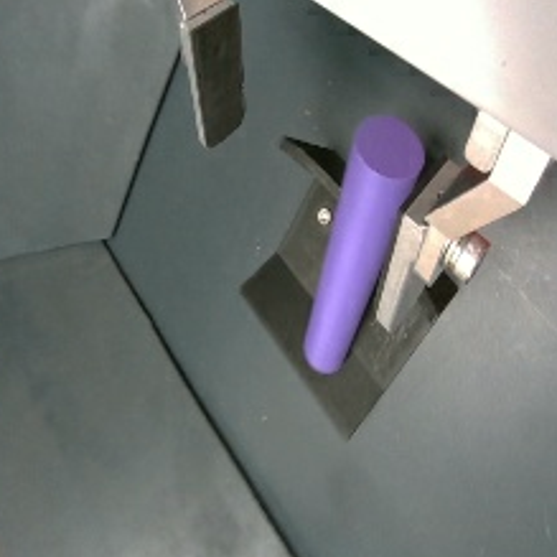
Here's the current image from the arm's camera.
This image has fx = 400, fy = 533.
What's the depth of the point at (520,471) in this frame?
25.8 centimetres

For this image, determine the depth of the point at (39,110).
38.2 centimetres

Estimate the depth separation of the point at (186,225) relative to the point at (499,489).
12.7 centimetres

Give the depth of the point at (100,64) relative to the camera.
36.9 centimetres

